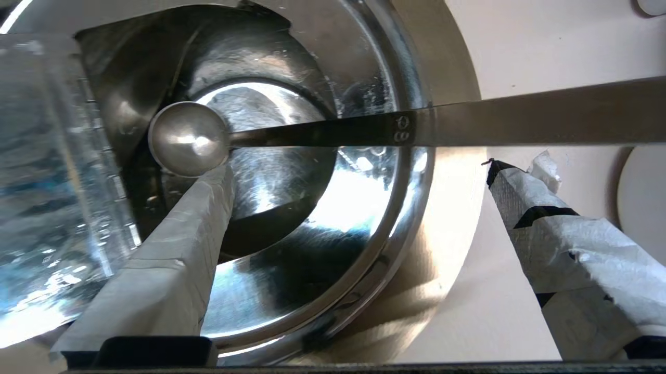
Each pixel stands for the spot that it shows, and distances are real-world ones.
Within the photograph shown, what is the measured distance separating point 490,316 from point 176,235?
0.574 feet

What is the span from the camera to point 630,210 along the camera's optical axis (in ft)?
0.655

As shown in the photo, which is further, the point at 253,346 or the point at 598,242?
the point at 253,346

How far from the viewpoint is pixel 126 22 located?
0.513ft

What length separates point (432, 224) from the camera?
17.7cm

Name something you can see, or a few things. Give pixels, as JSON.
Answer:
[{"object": "ladle bowl", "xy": [189, 137]}, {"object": "ladle handle", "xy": [520, 111]}]

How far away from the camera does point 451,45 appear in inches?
7.14

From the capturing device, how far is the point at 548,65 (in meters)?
0.200

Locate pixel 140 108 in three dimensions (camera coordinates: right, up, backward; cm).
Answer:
(-9.8, 4.0, -16.8)

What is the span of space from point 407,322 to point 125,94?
0.602ft

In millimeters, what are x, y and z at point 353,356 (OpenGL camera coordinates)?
(9, -87, -172)

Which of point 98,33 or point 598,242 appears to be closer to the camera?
point 598,242

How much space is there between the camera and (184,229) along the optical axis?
87 mm

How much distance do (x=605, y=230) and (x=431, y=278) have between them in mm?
104

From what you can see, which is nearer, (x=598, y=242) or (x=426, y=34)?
(x=598, y=242)

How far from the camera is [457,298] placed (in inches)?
7.36

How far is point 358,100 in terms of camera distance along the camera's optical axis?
178mm

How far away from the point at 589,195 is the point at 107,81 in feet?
0.901
